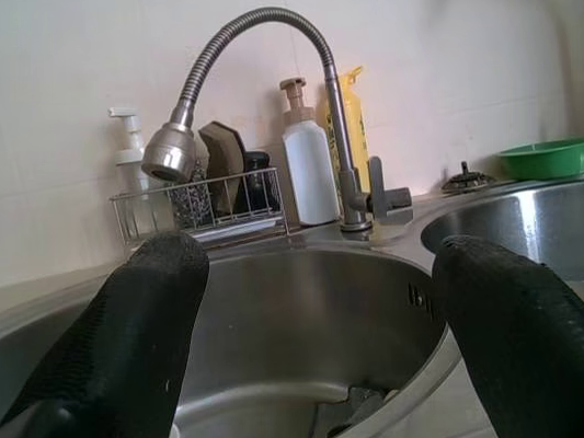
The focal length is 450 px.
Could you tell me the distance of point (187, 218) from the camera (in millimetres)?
555

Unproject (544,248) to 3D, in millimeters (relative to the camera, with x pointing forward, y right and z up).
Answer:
(572, 324, -37)

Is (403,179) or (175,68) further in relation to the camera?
(403,179)

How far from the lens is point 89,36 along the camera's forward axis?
56.4 cm

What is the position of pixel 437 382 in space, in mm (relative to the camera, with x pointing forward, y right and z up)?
(196, 63, -71)

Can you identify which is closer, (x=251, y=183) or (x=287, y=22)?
(x=287, y=22)

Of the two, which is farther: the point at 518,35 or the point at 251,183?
the point at 518,35

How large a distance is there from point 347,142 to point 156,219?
255mm

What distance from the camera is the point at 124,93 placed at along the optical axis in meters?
0.578

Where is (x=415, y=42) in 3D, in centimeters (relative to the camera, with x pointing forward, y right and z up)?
(65.5, 18.5, 26.4)

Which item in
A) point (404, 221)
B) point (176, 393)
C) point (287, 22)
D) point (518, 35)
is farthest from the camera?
point (518, 35)

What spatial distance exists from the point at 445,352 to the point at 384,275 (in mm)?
209

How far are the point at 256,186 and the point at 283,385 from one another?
239 millimetres

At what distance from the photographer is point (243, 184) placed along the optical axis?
0.554 m

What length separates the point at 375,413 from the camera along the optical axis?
0.183m

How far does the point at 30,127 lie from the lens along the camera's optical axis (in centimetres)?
56.0

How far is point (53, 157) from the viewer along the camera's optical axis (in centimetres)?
56.9

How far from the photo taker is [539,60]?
0.713m

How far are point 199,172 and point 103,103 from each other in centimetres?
16.2

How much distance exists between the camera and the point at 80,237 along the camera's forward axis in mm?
586

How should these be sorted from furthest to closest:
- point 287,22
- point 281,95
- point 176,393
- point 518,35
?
point 518,35 → point 281,95 → point 287,22 → point 176,393

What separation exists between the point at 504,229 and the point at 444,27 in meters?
0.322
